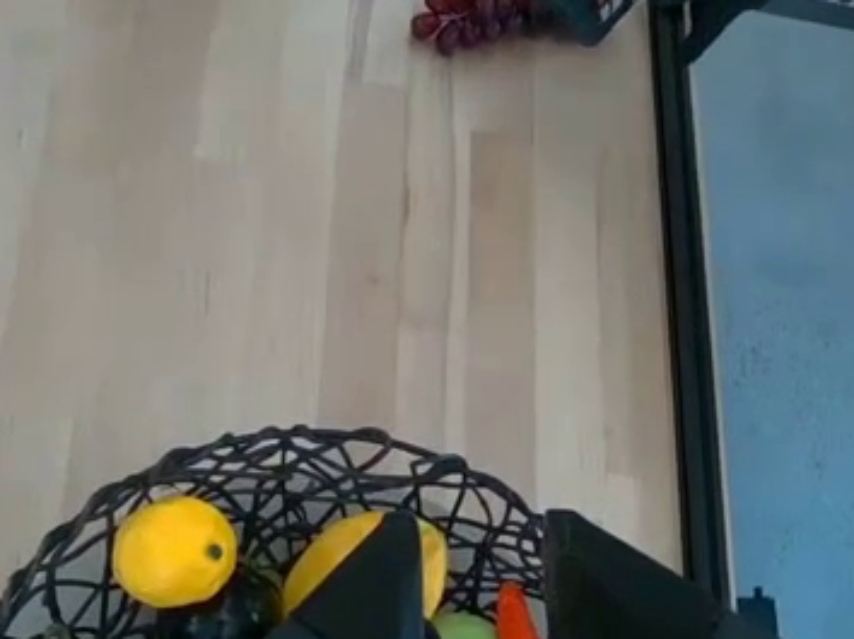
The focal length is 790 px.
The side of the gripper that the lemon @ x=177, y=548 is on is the left.
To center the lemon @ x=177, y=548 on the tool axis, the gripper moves 10.7 cm left and 11.5 cm down.
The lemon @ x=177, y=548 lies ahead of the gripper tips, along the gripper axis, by 20.3 cm.
